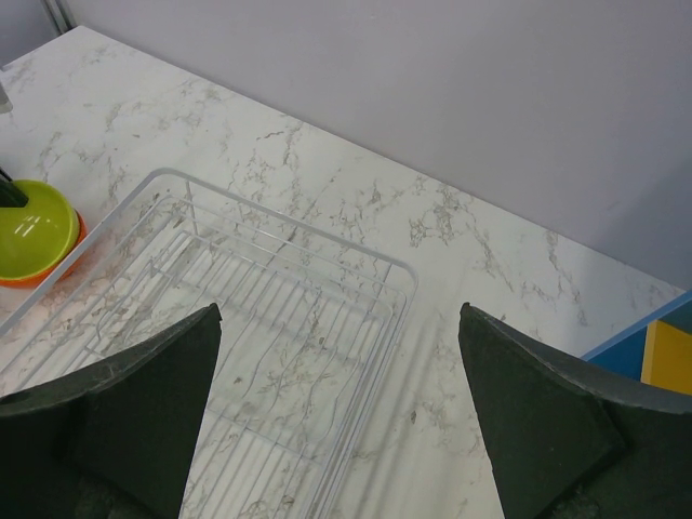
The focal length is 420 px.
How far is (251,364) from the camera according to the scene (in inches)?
18.30

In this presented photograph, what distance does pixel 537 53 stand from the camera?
1.492ft

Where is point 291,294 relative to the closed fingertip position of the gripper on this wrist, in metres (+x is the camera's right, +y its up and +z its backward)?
(-0.062, -0.021, -0.367)

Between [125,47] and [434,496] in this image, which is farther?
[125,47]

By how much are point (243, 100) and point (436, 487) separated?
62.9 centimetres

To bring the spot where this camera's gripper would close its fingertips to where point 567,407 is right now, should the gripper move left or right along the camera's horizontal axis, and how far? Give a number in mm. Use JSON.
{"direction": "right", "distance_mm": 44}

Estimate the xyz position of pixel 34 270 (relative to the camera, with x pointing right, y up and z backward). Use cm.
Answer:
(-34.5, -1.2, -46.5)

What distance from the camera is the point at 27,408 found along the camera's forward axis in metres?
0.07

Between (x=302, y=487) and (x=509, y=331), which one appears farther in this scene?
(x=302, y=487)

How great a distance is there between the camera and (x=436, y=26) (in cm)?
48.5

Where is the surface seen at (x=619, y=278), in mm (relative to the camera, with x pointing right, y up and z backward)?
(381, -25, -580)

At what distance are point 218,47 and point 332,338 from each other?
1.639 ft

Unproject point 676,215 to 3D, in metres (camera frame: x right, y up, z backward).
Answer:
(0.407, 0.055, -0.513)

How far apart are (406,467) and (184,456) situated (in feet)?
1.18

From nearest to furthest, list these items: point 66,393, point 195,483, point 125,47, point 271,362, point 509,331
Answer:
point 66,393
point 509,331
point 195,483
point 271,362
point 125,47

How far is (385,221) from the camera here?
0.59m

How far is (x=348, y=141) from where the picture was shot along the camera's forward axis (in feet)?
2.22

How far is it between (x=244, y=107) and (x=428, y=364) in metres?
0.50

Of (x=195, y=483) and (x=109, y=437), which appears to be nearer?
(x=109, y=437)

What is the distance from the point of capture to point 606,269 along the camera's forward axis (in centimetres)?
58.6

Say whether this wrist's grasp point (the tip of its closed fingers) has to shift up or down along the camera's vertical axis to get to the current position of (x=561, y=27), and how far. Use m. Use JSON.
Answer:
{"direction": "up", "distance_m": 0.258}

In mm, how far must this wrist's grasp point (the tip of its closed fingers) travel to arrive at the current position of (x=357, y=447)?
329

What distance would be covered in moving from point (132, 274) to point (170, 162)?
0.19 metres

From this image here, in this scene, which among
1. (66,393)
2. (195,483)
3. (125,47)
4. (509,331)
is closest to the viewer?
(66,393)

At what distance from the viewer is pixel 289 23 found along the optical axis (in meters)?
0.57

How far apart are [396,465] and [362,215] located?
320 millimetres

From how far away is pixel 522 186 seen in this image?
0.59 meters
